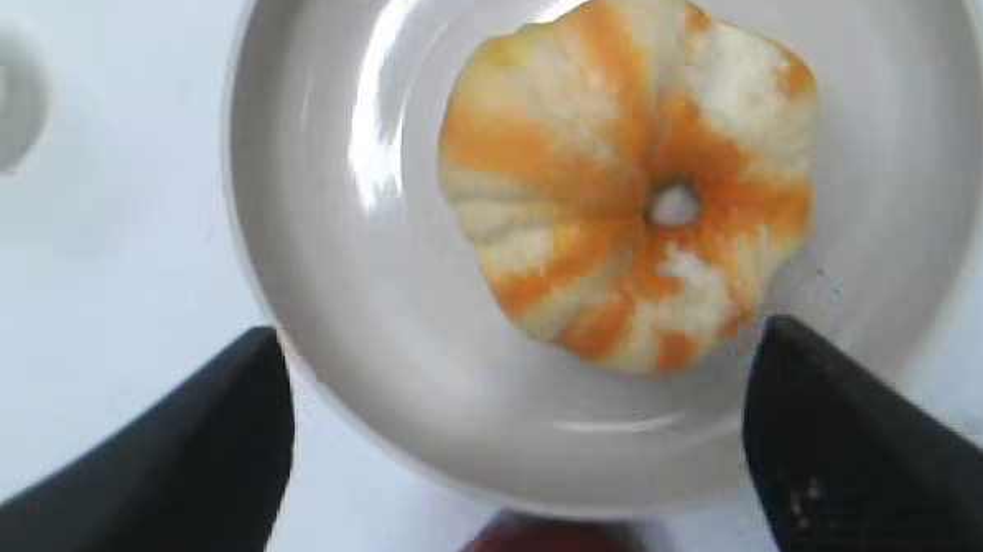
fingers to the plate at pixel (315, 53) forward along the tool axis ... 16.7 centimeters
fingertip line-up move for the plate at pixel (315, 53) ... left 6.5 centimeters / up 1.3 centimeters
